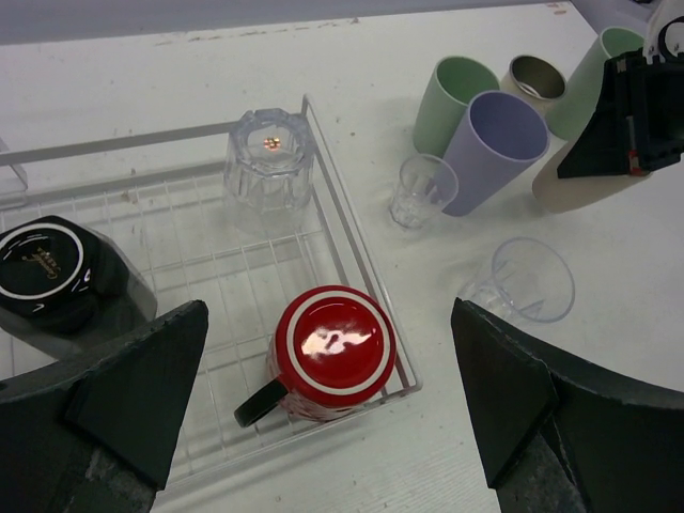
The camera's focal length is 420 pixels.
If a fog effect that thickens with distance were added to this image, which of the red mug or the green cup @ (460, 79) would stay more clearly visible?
the red mug
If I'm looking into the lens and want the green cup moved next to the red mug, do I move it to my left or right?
right
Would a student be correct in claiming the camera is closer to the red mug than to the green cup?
yes
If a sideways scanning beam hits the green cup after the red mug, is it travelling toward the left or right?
right
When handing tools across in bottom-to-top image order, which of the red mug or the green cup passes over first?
the red mug
